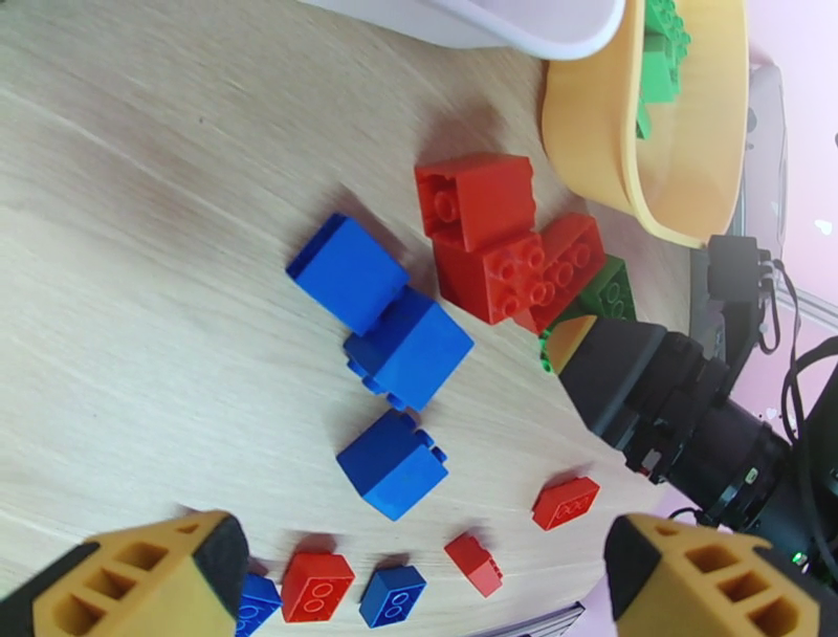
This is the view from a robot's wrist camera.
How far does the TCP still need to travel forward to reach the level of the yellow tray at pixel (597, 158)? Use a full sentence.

Depth-wise, along the approach, the yellow tray at pixel (597, 158) lies in front of the fingers by 12.5 centimetres.

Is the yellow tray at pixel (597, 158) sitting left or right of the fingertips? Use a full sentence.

With respect to the fingers, the yellow tray at pixel (597, 158) is located on the right.

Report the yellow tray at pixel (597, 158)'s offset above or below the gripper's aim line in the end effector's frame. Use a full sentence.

From the hand camera's perspective, the yellow tray at pixel (597, 158) is offset from the gripper centerline by 7.2 centimetres up.

